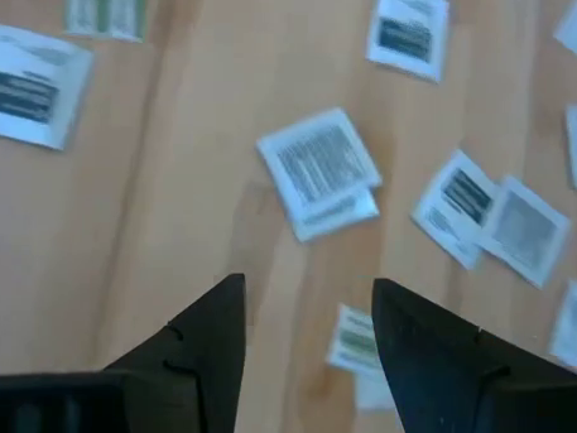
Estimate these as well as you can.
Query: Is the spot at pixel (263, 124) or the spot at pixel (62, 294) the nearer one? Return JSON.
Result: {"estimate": "spot at pixel (62, 294)"}
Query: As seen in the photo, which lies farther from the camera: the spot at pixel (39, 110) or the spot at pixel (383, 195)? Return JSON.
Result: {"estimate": "spot at pixel (383, 195)"}
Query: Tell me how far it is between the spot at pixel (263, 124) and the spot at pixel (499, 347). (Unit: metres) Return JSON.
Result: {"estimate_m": 0.185}
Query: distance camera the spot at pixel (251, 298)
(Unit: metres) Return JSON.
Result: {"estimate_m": 0.215}
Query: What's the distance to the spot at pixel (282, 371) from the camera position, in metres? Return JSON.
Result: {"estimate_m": 0.214}
